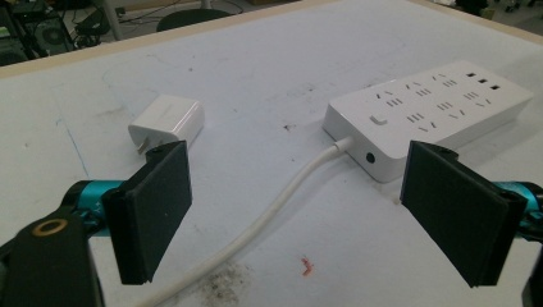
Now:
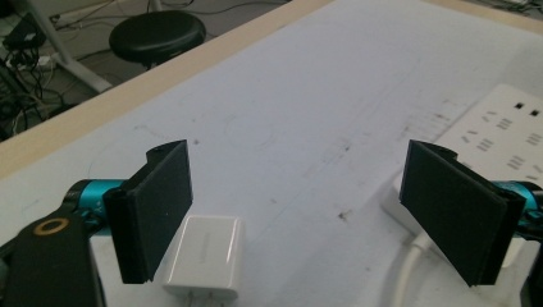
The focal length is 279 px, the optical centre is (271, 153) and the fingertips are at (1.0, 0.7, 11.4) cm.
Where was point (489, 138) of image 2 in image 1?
[430, 89]
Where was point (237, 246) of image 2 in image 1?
[191, 117]
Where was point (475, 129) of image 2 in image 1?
[421, 83]
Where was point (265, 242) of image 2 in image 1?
[218, 131]
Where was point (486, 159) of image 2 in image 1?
[419, 100]
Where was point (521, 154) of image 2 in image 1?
[453, 102]
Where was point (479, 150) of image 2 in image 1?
[417, 94]
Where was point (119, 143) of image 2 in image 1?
[133, 62]
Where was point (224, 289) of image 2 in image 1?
[169, 134]
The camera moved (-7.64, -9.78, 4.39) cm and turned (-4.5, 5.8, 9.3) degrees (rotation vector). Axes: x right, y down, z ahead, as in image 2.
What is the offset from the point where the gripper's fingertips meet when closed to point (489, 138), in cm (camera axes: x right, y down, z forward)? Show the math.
Match in image 1: (430, 89)
Lens distortion: small
Without the rotation = (430, 89) rotated by (4.5, -5.8, -9.3) degrees = (384, 47)
Parallax in x = 384 − 489 = -105 px
Pixels from centre = 384 − 271 = 113 px
Depth = (focal length × move right − pixels from centre × move ahead) / parallax = (279 × (-7.64) − 113 × 4.39) / (-105) = (-2131.56 − 496.07) / (-105) = -2627.63 / (-105) = 25.0 cm
Right of the camera ≈ 19.8 cm
Down from the camera ≈ -1.3 cm
From the fingertips = (right, down, depth) − fingertips = (19.8, -1.3, 25.0) − (1.0, 0.7, 11.4) = (18.8, -2.0, 13.6) cm
Between the fingers? no
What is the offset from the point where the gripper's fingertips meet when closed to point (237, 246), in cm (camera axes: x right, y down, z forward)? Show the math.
Match in image 1: (191, 117)
Lens distortion: small
Without the rotation = (191, 117) rotated by (4.5, -5.8, -9.3) degrees = (151, 109)
Parallax in y = 109 − 246 = -137 px
Pixels from centre = 109 − 153 = -44 px
Depth = (focal length × move down − pixels from centre × move ahead) / parallax = (279 × (-9.78) − (-44) × 4.39) / (-137) = (-2728.62 − (-193.16)) / (-137) = -2535.46 / (-137) = 18.5 cm
Right of the camera = (x − centre x) × depth / focal length = (237 − 271) × 18.5 / 279 = -2.3 cm
Down from the camera = (y − centre y) × depth / focal length = (246 − 153) × 18.5 / 279 = 6.2 cm
From the fingertips = (right, down, depth) − fingertips = (-2.3, 6.2, 18.5) − (1.0, 0.7, 11.4) = (-3.3, 5.5, 7.1) cm
Between the fingers? no
